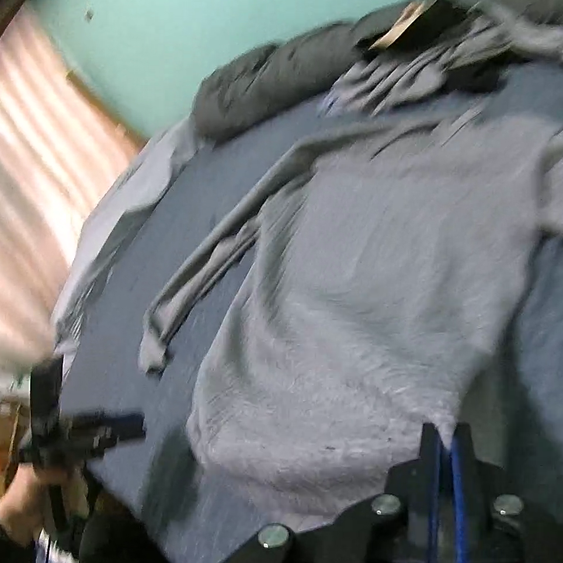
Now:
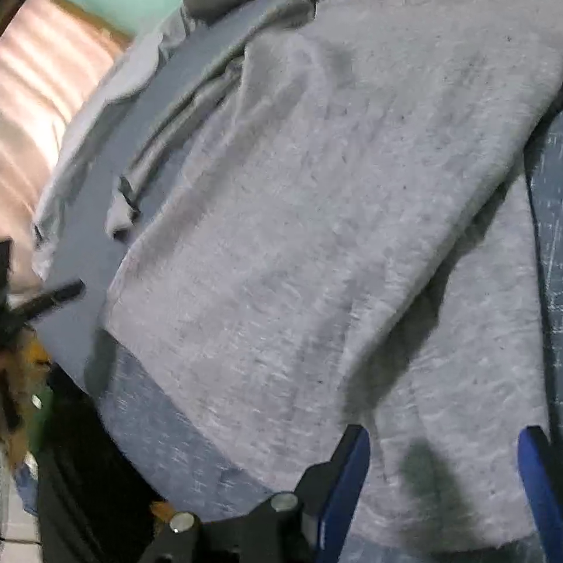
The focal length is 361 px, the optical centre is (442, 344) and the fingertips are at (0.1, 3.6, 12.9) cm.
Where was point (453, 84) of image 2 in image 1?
[437, 286]
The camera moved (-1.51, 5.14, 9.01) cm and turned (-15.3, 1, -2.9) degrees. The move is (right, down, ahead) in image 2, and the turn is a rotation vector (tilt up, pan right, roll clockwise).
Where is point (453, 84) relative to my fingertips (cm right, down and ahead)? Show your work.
In image 1: (437, 286)
Lens distortion: too large to triangulate
Depth ≈ 21.0 cm
Right of the camera ≈ 0.8 cm
Down from the camera ≈ -18.7 cm
From the fingertips = (right, down, depth) - fingertips = (0.8, -18.7, 21.0) - (0.1, 3.6, 12.9) = (0.7, -22.3, 8.1) cm
Between the fingers? no
